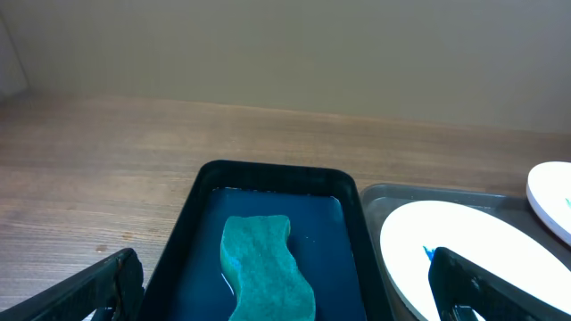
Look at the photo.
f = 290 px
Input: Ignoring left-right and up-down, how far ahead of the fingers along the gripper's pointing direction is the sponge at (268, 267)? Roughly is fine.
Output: 11 centimeters
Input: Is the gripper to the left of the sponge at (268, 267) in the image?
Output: no
